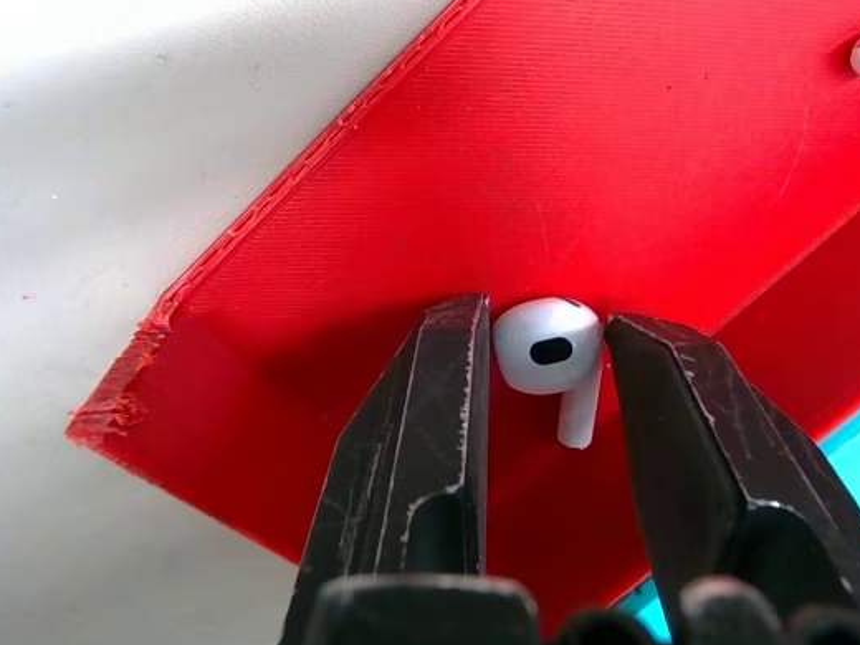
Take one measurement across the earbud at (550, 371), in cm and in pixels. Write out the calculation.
Physical size ≈ 1.5 cm
Endpoints: (502, 370), (599, 374)
Size in pixels = sqrt((599 - 502)^2 + (374 - 370)^2) = 97 px
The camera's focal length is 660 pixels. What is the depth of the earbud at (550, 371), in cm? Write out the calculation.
Distance from the camera = focal length * physical size / size in pixels = 660 * 1.5 / 97 = 10.2 cm
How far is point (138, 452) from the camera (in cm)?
7.4
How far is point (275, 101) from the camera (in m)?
0.09
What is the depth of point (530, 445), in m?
0.12
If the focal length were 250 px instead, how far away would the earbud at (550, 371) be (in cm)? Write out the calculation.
Distance from the camera = focal length * physical size / size in pixels = 250 * 1.5 / 97 = 3.9 cm
